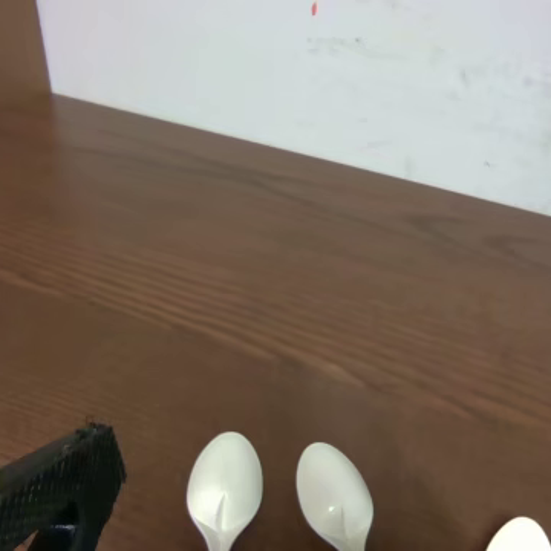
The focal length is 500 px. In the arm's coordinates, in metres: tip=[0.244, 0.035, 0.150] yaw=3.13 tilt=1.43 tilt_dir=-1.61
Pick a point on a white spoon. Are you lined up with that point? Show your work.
White spoon: at (225, 475)
Spot straight below the gripper: below the picture
Gap right in the picture ≈ -0.035 m
Gap up in the picture ≈ 0.094 m
Picture right, in the arm's axes = (cos(yaw), sin(yaw)) = (cos(3.13), sin(3.13)) = (-1.000, 0.012)
Picture up, in the arm's axes = (-sin(yaw), cos(yaw)) = (-0.012, -1.000)
Move = gap right × picture right + gap up × picture up = -0.035 × (-1.000, 0.012) + 0.094 × (-0.012, -1.000) = (0.034, -0.094) m
New position = tip + move = (0.244, 0.035) + (0.034, -0.094) = (0.278, -0.059) m
Length of the move = √(0.034² + (-0.094)²) = 0.100 m
Lined up (within 0.02 m)? 0.100 ≥ 0.02, so no
